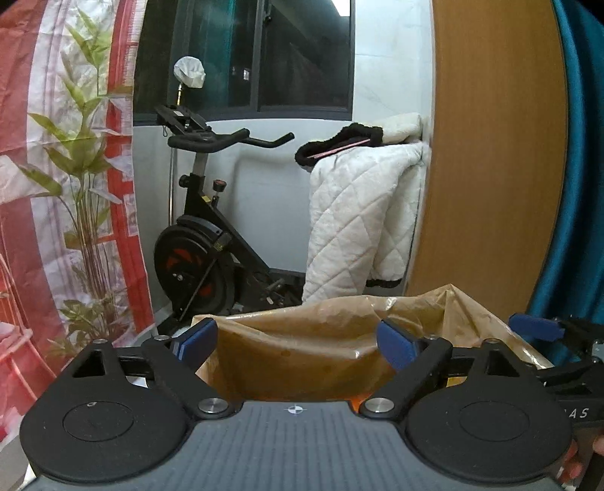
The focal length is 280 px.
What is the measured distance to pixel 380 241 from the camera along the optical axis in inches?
29.41

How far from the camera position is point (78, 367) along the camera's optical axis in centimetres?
6.6

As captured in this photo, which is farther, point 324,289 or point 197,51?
point 197,51

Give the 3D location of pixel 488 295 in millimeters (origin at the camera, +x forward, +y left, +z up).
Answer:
(531, -427, -95)

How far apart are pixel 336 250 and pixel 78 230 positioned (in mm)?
753

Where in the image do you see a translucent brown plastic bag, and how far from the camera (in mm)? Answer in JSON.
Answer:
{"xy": [302, 340], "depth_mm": 279}

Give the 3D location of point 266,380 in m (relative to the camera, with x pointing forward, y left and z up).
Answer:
(0.277, 0.034, -0.132)

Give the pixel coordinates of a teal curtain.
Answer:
(578,170)

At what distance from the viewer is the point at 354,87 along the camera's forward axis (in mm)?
1014

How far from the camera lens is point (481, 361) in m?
0.074

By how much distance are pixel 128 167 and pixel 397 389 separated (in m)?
0.988

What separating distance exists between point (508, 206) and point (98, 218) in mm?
1078

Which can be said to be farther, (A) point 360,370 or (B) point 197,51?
(B) point 197,51

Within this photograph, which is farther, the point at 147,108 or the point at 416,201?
the point at 147,108

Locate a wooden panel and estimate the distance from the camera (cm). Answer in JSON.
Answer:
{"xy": [491, 151], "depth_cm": 43.4}

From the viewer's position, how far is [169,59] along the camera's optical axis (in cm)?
127.9

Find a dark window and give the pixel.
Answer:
(245,57)

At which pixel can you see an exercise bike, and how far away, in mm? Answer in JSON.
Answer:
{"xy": [204, 227], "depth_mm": 1091}

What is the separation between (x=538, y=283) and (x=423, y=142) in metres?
0.471

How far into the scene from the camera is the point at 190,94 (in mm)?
1363

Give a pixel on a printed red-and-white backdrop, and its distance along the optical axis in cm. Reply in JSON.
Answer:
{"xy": [68, 170], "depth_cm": 57.6}

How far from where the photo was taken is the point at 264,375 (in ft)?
0.900

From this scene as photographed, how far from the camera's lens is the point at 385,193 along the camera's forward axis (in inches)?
26.13
